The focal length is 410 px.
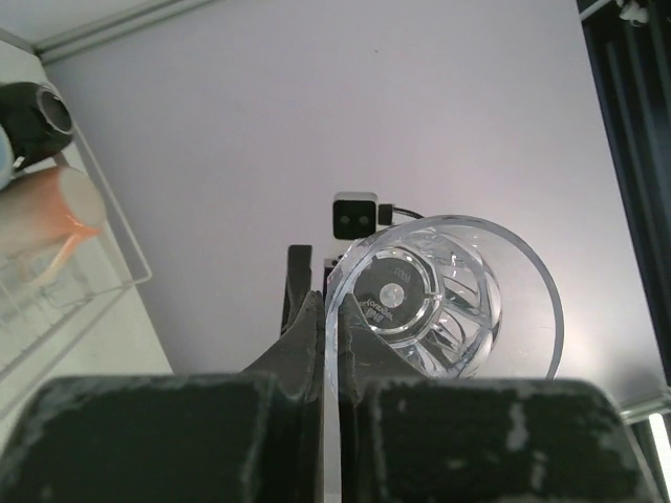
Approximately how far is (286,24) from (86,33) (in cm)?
35.4

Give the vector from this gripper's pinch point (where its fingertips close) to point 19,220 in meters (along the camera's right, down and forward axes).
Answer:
(-0.324, -0.051, 0.262)

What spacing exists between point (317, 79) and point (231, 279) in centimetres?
41.6

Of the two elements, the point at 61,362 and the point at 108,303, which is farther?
the point at 108,303

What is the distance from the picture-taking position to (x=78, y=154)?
27.87 inches

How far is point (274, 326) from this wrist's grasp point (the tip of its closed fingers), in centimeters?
70.3

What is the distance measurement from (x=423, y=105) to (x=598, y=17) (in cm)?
183.0

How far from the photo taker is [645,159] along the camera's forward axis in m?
1.96

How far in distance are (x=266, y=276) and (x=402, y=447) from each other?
2.604 ft

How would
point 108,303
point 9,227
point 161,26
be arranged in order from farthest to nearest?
1. point 161,26
2. point 108,303
3. point 9,227

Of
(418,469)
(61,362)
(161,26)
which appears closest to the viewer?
(418,469)

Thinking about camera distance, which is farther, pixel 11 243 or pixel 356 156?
pixel 356 156

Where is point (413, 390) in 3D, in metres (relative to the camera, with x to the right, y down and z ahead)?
(0.006, 0.011, 0.034)

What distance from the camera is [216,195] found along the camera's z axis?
783 millimetres

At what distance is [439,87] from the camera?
2.483 feet

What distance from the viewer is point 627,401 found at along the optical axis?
0.87 metres

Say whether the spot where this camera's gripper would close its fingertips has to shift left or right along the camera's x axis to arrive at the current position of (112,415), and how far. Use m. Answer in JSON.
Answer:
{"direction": "left", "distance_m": 0.016}

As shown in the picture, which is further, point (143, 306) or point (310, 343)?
point (143, 306)

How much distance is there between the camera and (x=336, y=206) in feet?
1.26

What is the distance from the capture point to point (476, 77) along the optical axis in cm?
75.4

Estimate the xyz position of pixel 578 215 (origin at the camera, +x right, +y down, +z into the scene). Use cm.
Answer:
(47.4, -7.3, 80.1)

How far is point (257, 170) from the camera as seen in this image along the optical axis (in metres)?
0.78

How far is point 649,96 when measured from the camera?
1.87m

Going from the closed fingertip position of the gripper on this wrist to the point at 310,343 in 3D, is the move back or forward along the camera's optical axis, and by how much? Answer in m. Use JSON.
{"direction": "back", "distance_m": 0.053}

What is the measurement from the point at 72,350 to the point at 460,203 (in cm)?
68.3

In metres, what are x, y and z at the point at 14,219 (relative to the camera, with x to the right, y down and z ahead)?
(-0.331, -0.033, 0.411)

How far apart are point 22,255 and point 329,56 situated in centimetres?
57.9
